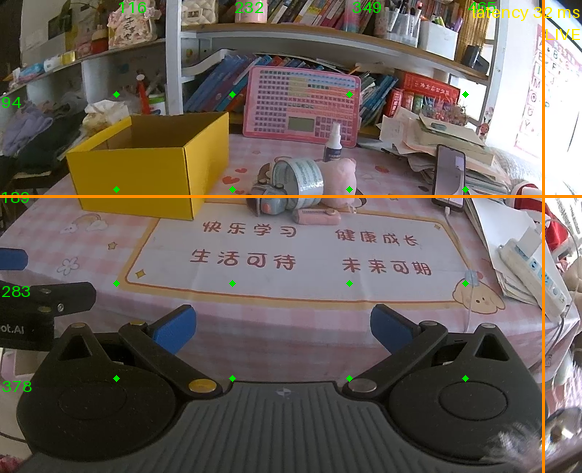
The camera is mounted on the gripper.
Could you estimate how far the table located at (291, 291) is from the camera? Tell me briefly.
Roughly 0.311 meters.
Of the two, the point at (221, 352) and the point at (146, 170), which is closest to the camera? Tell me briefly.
Should be the point at (221, 352).
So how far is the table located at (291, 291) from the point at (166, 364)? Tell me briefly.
Approximately 0.252 meters.
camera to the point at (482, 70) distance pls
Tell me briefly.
About 0.517 meters from the camera.
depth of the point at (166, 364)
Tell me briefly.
About 0.063 meters.
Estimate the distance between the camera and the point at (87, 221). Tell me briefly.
Around 0.381 meters.
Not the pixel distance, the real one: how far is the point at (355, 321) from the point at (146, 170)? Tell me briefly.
Close to 0.336 meters.
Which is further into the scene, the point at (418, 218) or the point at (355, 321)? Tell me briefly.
The point at (418, 218).
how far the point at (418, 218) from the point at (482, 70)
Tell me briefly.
About 0.588 meters.
